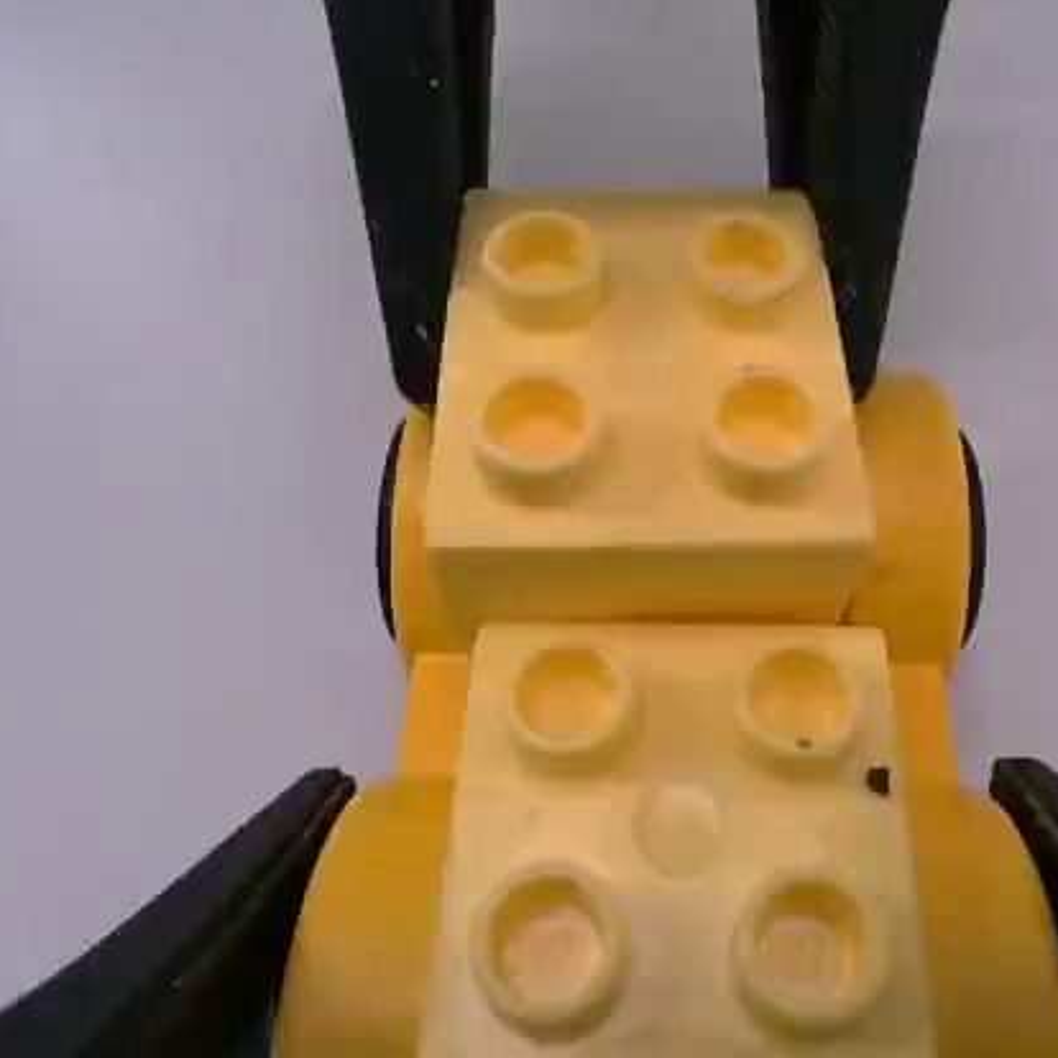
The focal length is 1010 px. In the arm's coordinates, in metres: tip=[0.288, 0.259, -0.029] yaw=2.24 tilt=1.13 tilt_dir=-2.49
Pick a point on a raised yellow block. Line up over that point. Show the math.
Raised yellow block: at (650, 563)
Going straight down, the gripper lands at: (682, 823)
Error right in the picture ~ -0.004 m
Error up in the picture ~ 0.008 m
Picture right, in the arm's axes = (cos(yaw), sin(yaw)) = (cos(2.24), sin(2.24)) = (-0.620, 0.784)
Picture up, in the arm's axes = (-sin(yaw), cos(yaw)) = (-0.784, -0.620)
Move = error right * picture right + error up * picture up = -0.004 * (-0.620, 0.784) + 0.008 * (-0.784, -0.620) = (-0.004, -0.008) m
Goal = tip + move = (0.288, 0.259) + (-0.004, -0.008) = (0.284, 0.251) m
Length of the move = sqrt((-0.004)**2 + (-0.008)**2) = 0.009 m
Already lined up (within 0.02 m)? 0.009 < 0.02, so yes
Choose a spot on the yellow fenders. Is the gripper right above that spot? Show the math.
Yellow fenders: at (364, 934)
Going straight down, the gripper lands at: (682, 823)
Error right in the picture ~ -0.023 m
Error up in the picture ~ -0.015 m
Picture right, in the arm's axes = (cos(yaw), sin(yaw)) = (cos(2.24), sin(2.24)) = (-0.620, 0.784)
Picture up, in the arm's axes = (-sin(yaw), cos(yaw)) = (-0.784, -0.620)
Move = error right * picture right + error up * picture up = -0.023 * (-0.620, 0.784) + (-0.015) * (-0.784, -0.620) = (0.026, -0.009) m
Goal = tip + move = (0.288, 0.259) + (0.026, -0.009) = (0.314, 0.250) m
Length of the move = sqrt(0.026**2 + (-0.009)**2) = 0.028 m
Lined up (within 0.02 m)? 0.028 >= 0.02, so no
